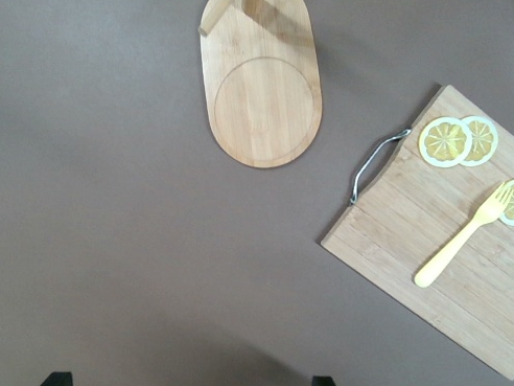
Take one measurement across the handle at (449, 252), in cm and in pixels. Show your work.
Physical size ≈ 10.4 cm
Opposite edges: (417, 285), (477, 224)
Size in pixels = √((477 − 417)² + (285 − 224)²) = 86 px
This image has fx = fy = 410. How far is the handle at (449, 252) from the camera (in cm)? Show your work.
Distance from the camera = focal length × physical size / size in pixels = 410 × 10.4 / 86 = 49.6 cm
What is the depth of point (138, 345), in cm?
57.0
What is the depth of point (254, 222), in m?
0.529
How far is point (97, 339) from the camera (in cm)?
57.0
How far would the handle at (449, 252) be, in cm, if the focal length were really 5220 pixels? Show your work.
Distance from the camera = focal length × physical size / size in pixels = 5220 × 10.4 / 86 = 631.3 cm
